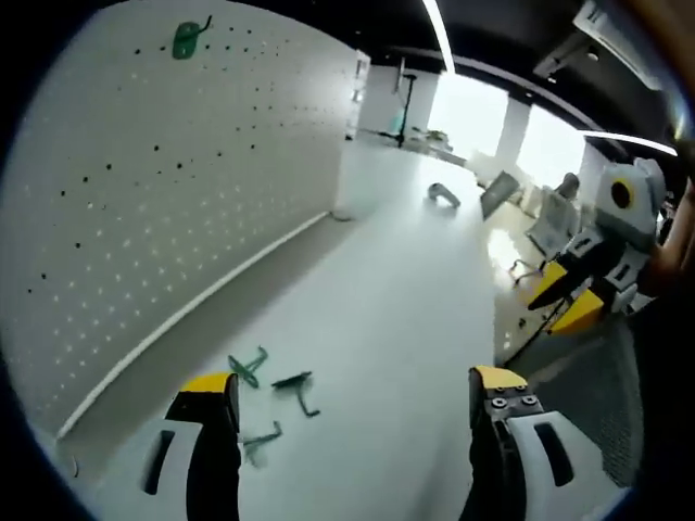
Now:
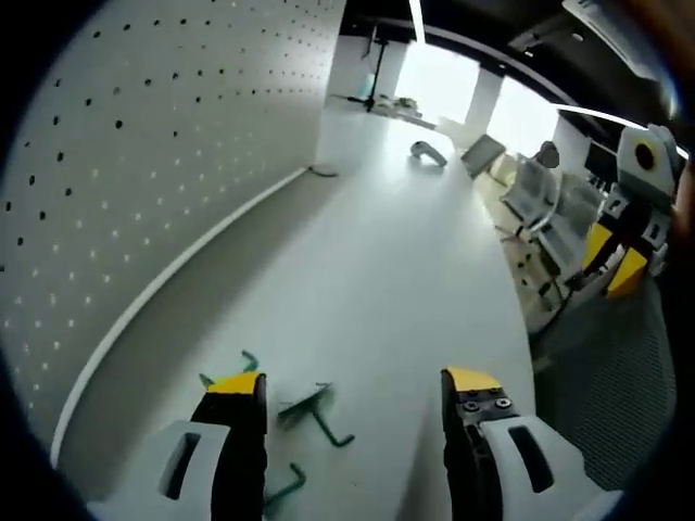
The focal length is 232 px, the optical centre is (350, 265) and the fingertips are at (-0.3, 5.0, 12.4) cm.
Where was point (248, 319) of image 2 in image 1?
[263, 329]
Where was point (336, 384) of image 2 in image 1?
[314, 374]
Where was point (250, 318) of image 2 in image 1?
[266, 327]
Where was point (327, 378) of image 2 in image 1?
[311, 370]
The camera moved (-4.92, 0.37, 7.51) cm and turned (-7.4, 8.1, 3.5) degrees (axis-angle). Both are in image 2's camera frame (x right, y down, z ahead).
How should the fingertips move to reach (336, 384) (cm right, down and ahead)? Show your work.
Same point in image 1: (314, 374)
Lens distortion: small
With the camera's turn undone = (314, 374) rotated by (7.4, -8.1, -3.5) degrees = (288, 345)
Parallax in x = 288 - 336 = -48 px
Pixels from centre = 288 - 350 = -62 px
Depth = (focal length · move right - pixels from centre · move ahead) / parallax = (232 · (-4.92) - (-62) · 7.51) / (-48) = (-1141.44 - (-465.62)) / (-48) = -675.82 / (-48) = 14.1 cm
Right of the camera ≈ -1.0 cm
Down from the camera ≈ 8.1 cm
From the fingertips = (right, down, depth) - fingertips = (-1.0, 8.1, 14.1) - (-0.3, 5.0, 12.4) = (-0.7, 3.1, 1.7) cm
Between the fingers? no
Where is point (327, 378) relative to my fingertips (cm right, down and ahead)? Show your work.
Same point in image 1: (311, 370)
Lens distortion: too large to triangulate
Estimated depth ≈ 14.9 cm
Right of the camera ≈ -1.6 cm
Down from the camera ≈ 8.0 cm
From the fingertips = (right, down, depth) - fingertips = (-1.6, 8.0, 14.9) - (-0.3, 5.0, 12.4) = (-1.3, 3.0, 2.5) cm
Between the fingers? no
